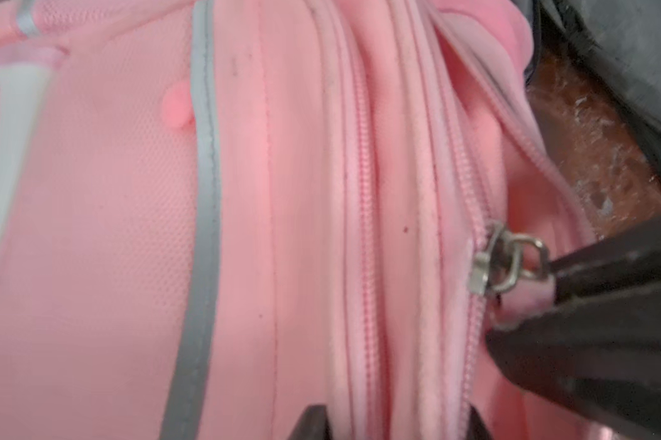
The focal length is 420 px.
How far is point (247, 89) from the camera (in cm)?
12.7
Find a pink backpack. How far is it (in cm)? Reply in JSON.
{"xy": [149, 216], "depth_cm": 13.1}
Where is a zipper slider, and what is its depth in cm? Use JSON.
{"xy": [496, 272], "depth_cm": 7.8}
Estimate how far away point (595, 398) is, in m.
0.077
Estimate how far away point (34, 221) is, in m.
0.146
